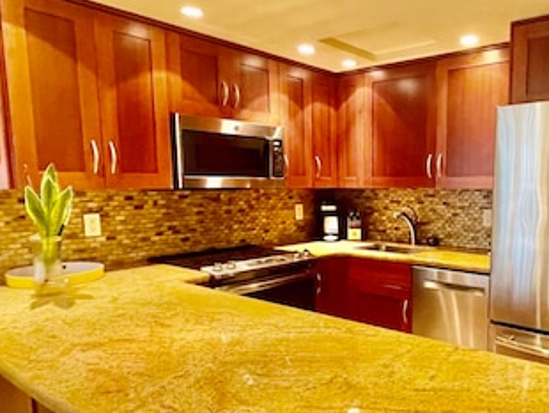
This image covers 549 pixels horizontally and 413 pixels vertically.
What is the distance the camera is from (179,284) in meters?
2.29

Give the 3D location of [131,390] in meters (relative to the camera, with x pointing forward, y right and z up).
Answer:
(1.12, -0.30, -0.42)

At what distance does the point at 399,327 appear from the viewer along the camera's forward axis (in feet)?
9.53

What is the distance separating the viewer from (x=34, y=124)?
94.5 inches

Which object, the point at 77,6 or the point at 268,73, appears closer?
the point at 77,6

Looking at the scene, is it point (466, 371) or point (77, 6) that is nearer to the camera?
point (466, 371)

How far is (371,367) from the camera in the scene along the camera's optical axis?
111 centimetres

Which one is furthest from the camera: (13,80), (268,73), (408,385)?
(268,73)

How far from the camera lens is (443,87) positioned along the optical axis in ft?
9.72

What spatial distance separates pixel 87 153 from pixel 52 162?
16cm

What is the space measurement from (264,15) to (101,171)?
3.72 feet

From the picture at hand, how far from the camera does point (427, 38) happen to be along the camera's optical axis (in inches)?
106

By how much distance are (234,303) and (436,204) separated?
213cm

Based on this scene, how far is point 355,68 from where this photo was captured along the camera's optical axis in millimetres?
3472

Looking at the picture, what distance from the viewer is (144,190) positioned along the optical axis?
3.03 m

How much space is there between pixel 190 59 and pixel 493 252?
2043mm

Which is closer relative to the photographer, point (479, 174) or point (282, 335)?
point (282, 335)

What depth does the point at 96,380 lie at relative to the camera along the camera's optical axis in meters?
1.20

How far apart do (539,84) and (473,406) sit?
6.77 feet

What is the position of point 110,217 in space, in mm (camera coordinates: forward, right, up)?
(2939, -865, -80)

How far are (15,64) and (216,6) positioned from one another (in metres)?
0.90

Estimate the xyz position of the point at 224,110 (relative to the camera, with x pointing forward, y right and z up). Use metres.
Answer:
(3.03, -0.25, 0.57)

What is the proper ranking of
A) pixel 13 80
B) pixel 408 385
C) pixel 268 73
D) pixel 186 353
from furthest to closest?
1. pixel 268 73
2. pixel 13 80
3. pixel 186 353
4. pixel 408 385
